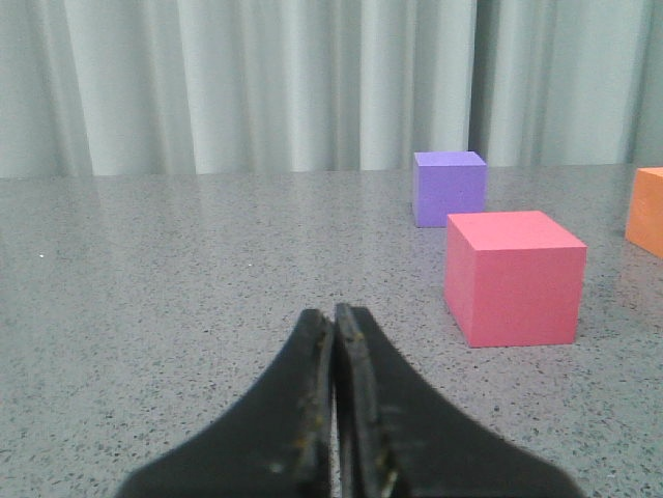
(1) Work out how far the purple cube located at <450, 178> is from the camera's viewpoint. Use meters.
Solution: 0.46
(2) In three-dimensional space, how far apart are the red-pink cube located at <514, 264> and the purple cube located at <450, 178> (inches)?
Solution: 8
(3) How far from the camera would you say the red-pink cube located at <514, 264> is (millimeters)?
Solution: 273
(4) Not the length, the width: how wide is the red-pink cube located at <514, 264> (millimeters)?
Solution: 82
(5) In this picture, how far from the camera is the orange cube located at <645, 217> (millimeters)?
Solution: 412
